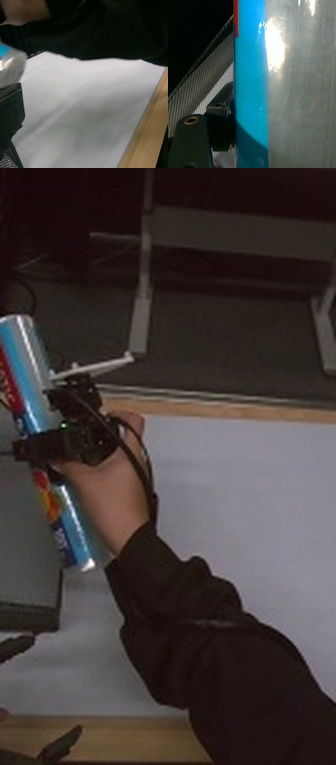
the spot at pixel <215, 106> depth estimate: 0.069 metres
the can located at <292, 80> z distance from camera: 0.046 metres
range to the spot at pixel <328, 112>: 0.050 metres
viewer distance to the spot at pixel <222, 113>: 0.069 metres
